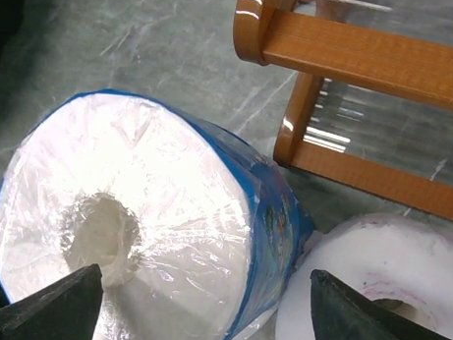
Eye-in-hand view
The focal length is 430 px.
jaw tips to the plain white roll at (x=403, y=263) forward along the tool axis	0.034 metres
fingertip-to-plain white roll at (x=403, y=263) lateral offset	right 0.094 metres
